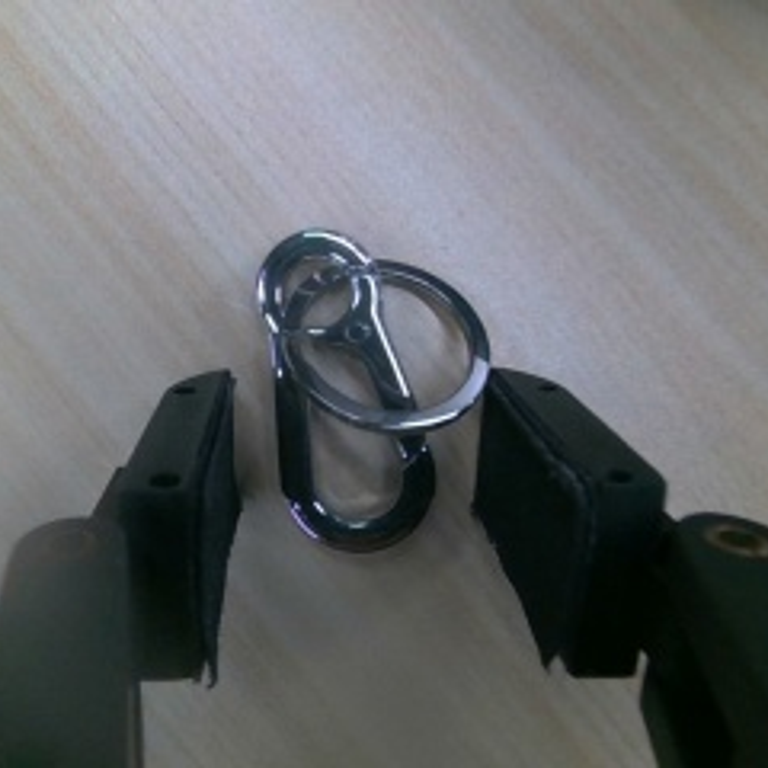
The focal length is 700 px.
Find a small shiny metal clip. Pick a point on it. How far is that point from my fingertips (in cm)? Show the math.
Where the fingertips would meet: pixel (351, 424), depth ≈ 11.2 cm
Small shiny metal clip: pixel (318, 248), depth ≈ 10.9 cm
Forward = object depth - fingertip depth = 10.9 - 11.2 = -0.3 cm
Right of the fingertips ≈ -0.5 cm
Down from the fingertips ≈ -2.8 cm
Total distance = √(forward² + right² + down²) = √((-0.3)² + (-0.5)² + (-2.8)²) = 2.9 cm
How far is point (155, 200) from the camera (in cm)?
11.0
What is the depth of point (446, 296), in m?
0.109
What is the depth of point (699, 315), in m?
0.110
